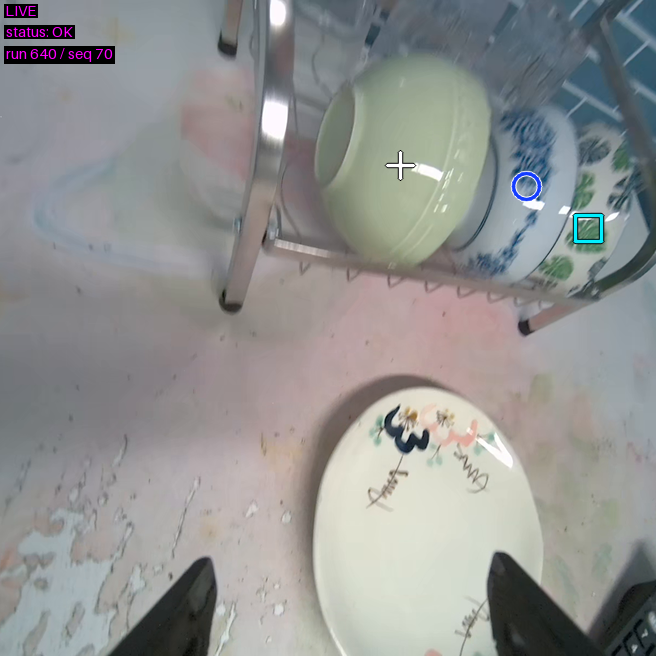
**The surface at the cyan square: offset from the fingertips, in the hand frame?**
174 mm to the right, then 48 mm up, then 209 mm forward

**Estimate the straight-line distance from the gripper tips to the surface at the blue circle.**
around 231 mm

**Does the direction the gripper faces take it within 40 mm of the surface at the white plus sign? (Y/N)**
N

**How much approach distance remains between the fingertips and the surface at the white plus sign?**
around 150 mm

